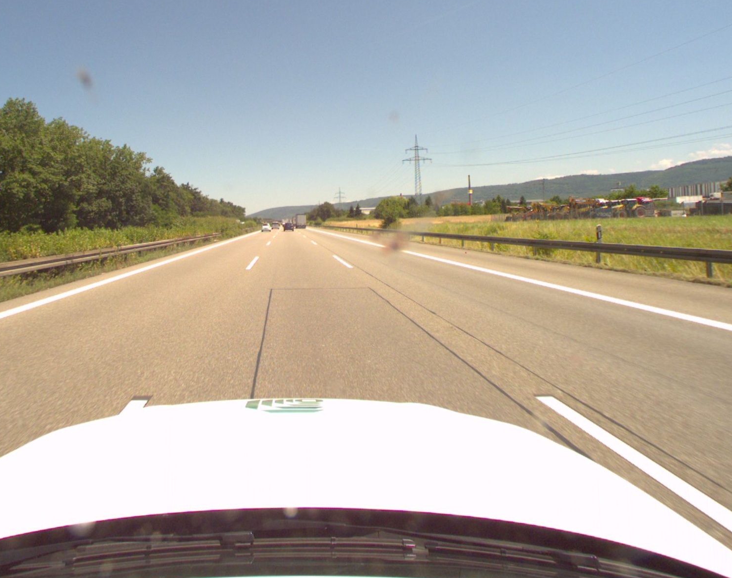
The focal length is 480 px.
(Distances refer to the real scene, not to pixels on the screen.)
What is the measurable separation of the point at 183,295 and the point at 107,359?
15.9ft

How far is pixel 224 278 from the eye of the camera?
1278cm

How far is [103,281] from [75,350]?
24.8 ft

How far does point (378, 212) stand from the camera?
63572 millimetres

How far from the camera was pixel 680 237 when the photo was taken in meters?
19.4

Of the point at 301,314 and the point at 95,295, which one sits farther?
the point at 95,295

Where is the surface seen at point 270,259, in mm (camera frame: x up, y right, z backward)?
(1214, -4120, -19686)

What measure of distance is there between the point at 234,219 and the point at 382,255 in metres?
39.3

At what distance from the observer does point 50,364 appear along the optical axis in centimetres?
482

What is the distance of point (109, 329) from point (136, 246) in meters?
13.9

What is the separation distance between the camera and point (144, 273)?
1409 cm

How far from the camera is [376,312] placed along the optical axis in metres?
8.19

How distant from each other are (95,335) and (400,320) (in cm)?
449

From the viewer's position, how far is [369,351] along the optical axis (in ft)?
18.9

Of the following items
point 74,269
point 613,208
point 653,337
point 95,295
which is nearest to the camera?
point 653,337

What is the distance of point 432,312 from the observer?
8.33m

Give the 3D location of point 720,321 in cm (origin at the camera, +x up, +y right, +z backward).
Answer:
(-38, 506, -830)

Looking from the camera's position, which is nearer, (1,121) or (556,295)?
(556,295)

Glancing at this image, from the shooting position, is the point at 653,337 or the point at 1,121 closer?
the point at 653,337

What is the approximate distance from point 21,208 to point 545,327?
196ft

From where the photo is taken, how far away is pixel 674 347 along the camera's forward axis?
649cm

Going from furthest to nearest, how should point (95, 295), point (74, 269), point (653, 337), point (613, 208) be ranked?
point (613, 208), point (74, 269), point (95, 295), point (653, 337)

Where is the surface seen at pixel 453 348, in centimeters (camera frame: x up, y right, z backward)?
(-65, 95, -609)
